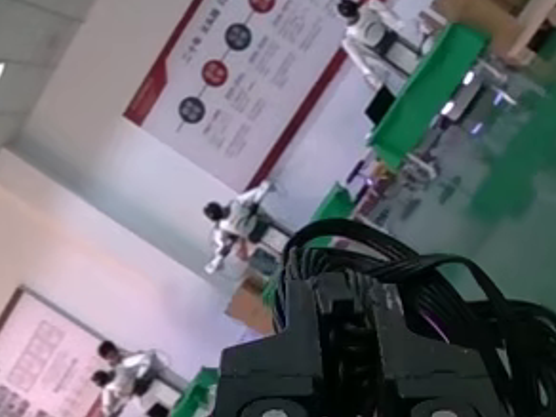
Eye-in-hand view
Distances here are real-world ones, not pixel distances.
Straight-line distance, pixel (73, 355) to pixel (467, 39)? 11.8ft
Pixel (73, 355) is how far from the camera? 20.5ft
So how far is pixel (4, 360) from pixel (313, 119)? 9.7ft
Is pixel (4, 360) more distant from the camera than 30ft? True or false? false
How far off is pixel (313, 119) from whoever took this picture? 20.0ft
